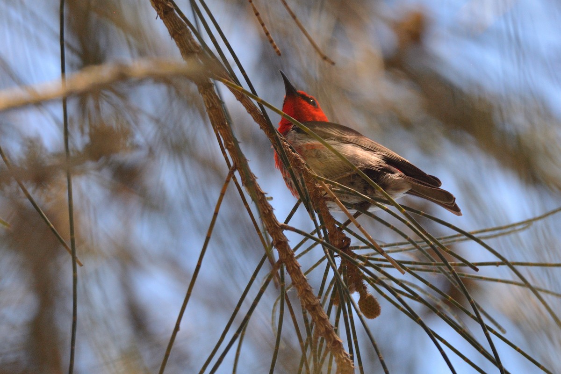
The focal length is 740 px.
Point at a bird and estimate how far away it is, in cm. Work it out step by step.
Pixel: (355, 153)
Endpoints: (281, 118), (459, 215)
Size in pixels = √((459 - 281)² + (215 - 118)²) = 203 px
Real size ≈ 9.0 cm
Depth = focal length · real size / size in pixels = 740 · 9.0 / 203 = 32.8 cm
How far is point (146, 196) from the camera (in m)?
0.264
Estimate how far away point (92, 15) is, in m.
0.250
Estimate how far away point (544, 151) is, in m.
0.258
